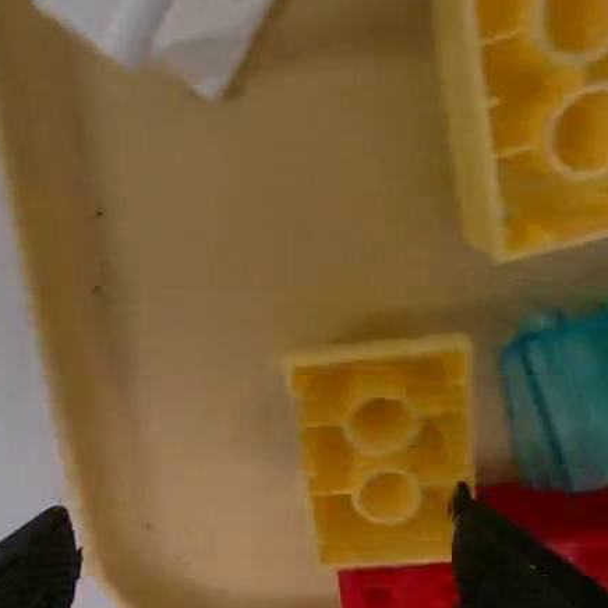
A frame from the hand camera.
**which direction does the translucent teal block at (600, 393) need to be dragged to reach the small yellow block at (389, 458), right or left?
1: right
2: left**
2

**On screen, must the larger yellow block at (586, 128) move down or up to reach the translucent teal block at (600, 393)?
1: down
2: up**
1

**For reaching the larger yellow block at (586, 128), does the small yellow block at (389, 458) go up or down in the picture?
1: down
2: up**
2

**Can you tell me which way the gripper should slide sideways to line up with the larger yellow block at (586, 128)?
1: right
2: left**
1

